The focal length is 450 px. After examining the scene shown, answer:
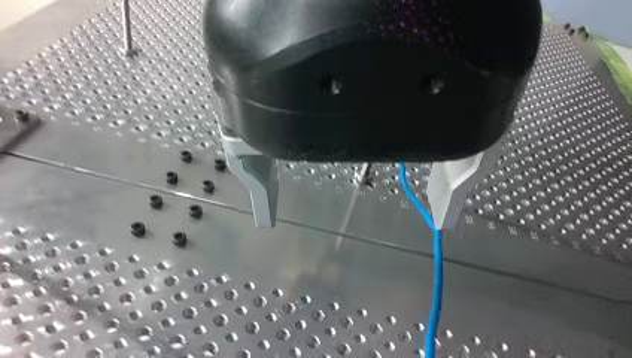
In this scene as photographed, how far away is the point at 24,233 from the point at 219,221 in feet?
0.426

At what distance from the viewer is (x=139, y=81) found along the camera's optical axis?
46.7 cm

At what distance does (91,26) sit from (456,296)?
49.6 centimetres

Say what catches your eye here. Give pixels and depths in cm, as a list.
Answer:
- thin metal rod (364, 173): 42.0 cm

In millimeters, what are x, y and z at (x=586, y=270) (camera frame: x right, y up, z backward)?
(231, -71, -394)

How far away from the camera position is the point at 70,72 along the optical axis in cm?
45.4

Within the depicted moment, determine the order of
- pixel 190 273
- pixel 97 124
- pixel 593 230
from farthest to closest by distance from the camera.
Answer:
pixel 593 230 → pixel 97 124 → pixel 190 273

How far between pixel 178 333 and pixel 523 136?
0.444 m

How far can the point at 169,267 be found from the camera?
31.1cm

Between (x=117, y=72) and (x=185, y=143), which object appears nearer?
(x=185, y=143)

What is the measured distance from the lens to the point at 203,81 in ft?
1.607

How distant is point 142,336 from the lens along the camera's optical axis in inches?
10.75

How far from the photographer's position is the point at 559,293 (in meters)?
0.367

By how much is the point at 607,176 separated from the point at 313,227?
1.181ft

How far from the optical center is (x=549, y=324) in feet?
1.119

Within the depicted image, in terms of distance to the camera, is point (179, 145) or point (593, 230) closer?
point (179, 145)

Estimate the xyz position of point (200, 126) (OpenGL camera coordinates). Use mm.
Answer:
(-114, 60, -433)

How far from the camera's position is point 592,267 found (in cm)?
39.7
